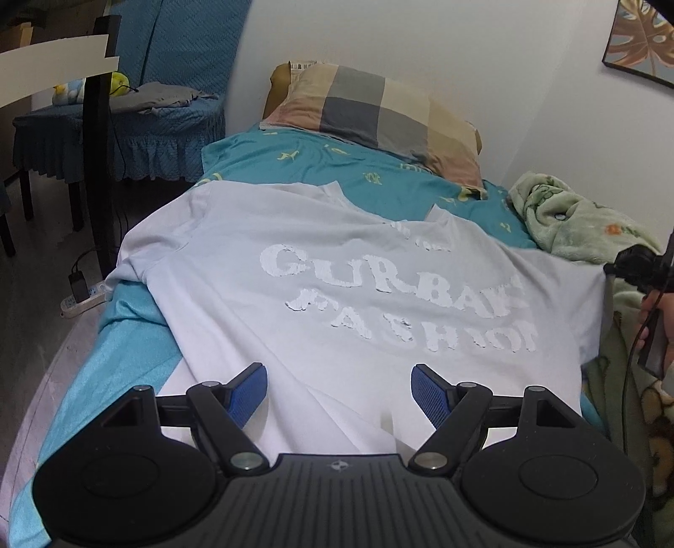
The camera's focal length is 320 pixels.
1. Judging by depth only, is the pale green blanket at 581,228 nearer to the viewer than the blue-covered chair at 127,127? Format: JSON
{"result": true}
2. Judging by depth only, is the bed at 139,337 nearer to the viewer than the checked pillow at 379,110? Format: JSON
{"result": true}
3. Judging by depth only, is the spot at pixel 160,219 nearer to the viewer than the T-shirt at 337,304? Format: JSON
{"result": false}
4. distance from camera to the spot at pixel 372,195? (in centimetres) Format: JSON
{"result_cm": 56.8}
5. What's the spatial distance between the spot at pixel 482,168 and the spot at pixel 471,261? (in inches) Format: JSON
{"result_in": 44.6}
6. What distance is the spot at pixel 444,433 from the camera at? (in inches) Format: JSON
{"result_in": 2.8}
